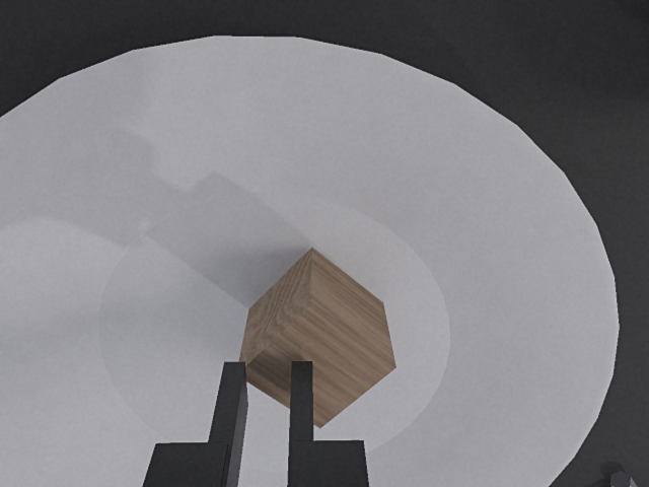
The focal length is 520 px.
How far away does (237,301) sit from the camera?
172 millimetres

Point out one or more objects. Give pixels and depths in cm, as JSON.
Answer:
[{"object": "plate", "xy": [228, 204], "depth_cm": 15.6}, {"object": "cube", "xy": [318, 334], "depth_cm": 13.9}]

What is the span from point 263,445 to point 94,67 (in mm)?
149

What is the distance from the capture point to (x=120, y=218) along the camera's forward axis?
154mm

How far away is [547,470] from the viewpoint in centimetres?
18.3

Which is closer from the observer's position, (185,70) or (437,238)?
(185,70)

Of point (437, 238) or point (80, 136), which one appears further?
point (437, 238)

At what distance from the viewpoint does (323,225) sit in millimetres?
159

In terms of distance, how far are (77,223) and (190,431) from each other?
0.094m

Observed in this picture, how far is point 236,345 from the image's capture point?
180 mm

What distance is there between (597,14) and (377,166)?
69 mm

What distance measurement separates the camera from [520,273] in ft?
0.512

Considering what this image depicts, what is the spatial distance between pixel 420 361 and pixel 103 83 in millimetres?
132

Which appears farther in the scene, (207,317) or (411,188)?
(207,317)

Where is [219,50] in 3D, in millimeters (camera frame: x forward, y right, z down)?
(116, -23, -43)

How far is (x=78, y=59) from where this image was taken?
0.458ft

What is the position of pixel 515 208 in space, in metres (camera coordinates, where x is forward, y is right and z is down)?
(0.141, 0.052, -0.009)

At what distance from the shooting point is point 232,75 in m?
0.121
